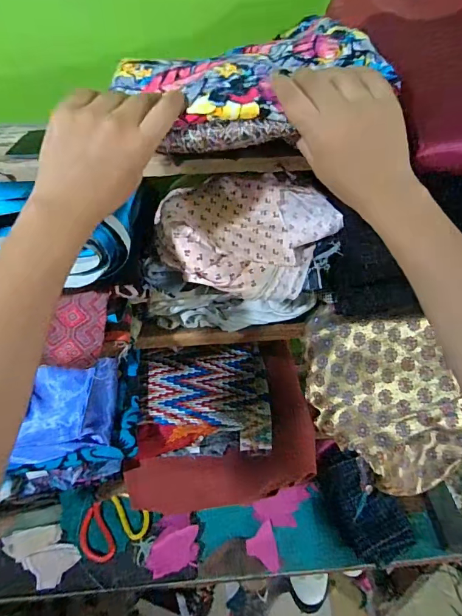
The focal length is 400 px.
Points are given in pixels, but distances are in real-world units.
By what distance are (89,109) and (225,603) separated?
129.0 centimetres

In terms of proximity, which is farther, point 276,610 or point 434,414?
point 276,610

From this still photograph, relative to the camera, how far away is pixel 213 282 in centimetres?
39.4

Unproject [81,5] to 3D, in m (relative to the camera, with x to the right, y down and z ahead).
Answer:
(-0.279, -0.563, 0.738)

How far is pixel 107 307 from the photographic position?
0.412 m

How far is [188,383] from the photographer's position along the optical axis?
59.3cm

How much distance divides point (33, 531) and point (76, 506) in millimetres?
85

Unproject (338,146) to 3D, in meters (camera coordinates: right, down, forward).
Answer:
(0.084, -0.126, 0.311)

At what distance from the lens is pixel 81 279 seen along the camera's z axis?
0.358m

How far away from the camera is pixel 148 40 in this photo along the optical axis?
2.644 ft

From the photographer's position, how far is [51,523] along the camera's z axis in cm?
76.2

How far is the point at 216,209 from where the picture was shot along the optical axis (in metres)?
0.419

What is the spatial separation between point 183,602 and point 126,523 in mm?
580

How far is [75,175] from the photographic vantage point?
273mm

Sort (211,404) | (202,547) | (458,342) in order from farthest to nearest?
(202,547)
(211,404)
(458,342)

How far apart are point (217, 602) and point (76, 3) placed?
1.474m

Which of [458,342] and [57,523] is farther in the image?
[57,523]

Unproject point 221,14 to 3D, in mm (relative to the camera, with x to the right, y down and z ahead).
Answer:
(-19, -599, 811)

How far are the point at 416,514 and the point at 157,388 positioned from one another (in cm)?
57.4

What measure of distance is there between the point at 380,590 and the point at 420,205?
1092mm

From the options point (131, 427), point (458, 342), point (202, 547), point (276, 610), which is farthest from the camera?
point (276, 610)

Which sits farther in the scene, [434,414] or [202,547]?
[202,547]

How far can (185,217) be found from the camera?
0.402 meters
